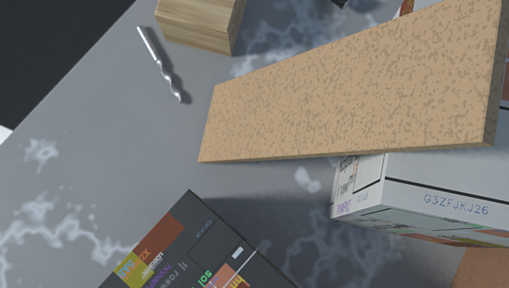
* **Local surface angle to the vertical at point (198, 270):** 90°
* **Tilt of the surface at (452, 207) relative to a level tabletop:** 0°
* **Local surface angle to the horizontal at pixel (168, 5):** 0°
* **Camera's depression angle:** 80°
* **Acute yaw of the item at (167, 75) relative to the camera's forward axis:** 29°
